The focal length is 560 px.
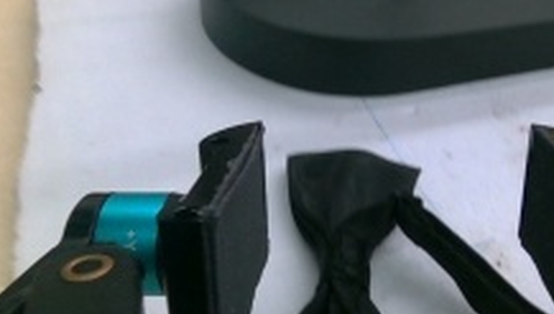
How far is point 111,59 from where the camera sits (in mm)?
261

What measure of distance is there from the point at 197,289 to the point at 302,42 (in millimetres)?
169

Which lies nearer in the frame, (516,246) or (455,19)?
(516,246)

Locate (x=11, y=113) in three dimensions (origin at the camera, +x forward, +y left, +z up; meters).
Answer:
(0.261, 0.117, 0.020)

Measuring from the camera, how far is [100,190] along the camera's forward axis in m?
0.20

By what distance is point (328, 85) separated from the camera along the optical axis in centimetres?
24.2

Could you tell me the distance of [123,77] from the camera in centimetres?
25.2

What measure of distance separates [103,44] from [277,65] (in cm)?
8.6

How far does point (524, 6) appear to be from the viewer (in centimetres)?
31.4

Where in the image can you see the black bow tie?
(348, 294)

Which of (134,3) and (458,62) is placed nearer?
(458,62)

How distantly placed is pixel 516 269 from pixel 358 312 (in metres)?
0.06

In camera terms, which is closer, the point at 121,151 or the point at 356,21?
the point at 121,151

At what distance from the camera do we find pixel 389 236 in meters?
0.19

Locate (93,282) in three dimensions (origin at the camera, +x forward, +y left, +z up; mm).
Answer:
(66, 21, -14)

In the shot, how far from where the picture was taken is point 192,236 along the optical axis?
75mm

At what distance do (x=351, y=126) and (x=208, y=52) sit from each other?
8.2 cm

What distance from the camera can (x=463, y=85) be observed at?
0.835 feet
